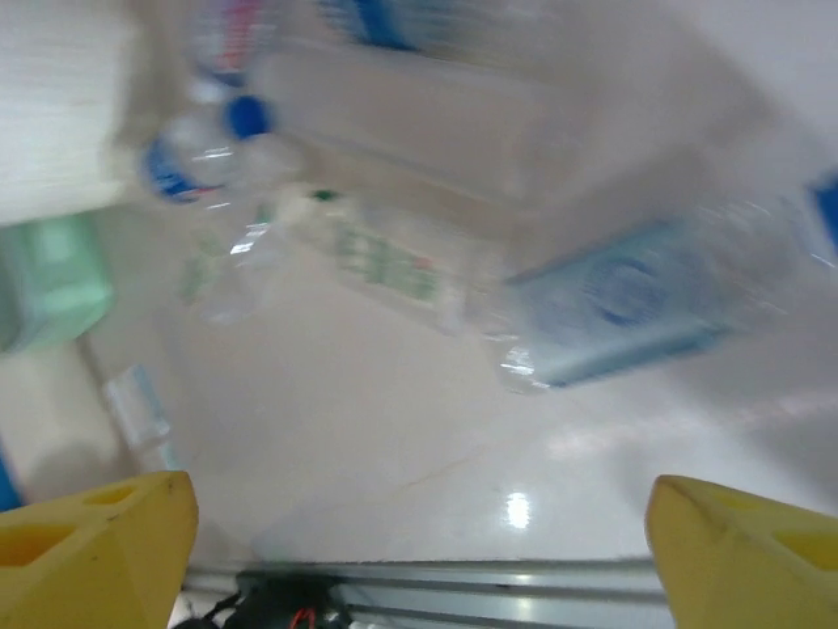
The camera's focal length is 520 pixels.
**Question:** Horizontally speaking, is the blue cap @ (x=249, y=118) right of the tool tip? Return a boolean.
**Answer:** False

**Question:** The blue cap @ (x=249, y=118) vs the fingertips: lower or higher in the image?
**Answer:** Higher.

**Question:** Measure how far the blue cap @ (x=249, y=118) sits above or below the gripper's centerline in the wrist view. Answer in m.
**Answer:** Up: 0.034 m.

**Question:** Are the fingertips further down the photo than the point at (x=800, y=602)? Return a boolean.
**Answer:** False.

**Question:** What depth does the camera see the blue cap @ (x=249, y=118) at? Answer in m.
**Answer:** ~0.358 m.

